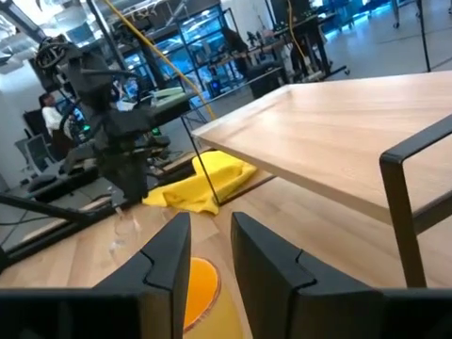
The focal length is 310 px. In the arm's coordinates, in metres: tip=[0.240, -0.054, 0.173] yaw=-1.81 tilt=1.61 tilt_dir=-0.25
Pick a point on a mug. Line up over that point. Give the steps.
Mug: at (202, 288)
Where the gripper would land: (257, 318)
Offset right in the picture ≈ -0.040 m
Offset up in the picture ≈ 0.095 m
Picture right, in the arm's axes = (cos(yaw), sin(yaw)) = (cos(-1.81), sin(-1.81)) = (-0.237, -0.972)
Picture up, in the arm's axes = (-sin(yaw), cos(yaw)) = (0.972, -0.237)
Move = offset right · picture right + offset up · picture up = -0.040 · (-0.237, -0.972) + 0.095 · (0.972, -0.237) = (0.102, 0.016) m
Target = tip + move = (0.240, -0.054) + (0.102, 0.016) = (0.342, -0.038) m
Length of the move = √(0.102² + 0.016²) = 0.103 m
Lined up already (within 0.02 m)? 0.103 ≥ 0.02, so no
